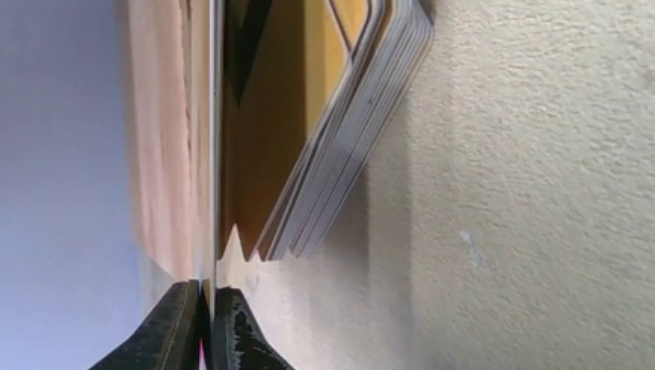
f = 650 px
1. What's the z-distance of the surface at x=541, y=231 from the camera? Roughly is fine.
I'd say 10 centimetres.
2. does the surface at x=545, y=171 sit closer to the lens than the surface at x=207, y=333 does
Yes.
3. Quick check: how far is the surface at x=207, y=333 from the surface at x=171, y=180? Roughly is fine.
The distance is about 18 centimetres.
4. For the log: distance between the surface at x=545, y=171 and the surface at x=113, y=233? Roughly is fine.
Around 49 centimetres, point to point.
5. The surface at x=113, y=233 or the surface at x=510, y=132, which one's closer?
It's the surface at x=510, y=132.
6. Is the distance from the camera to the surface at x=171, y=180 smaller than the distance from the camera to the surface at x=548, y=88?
No.
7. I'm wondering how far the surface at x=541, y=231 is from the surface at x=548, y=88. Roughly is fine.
They're about 2 centimetres apart.
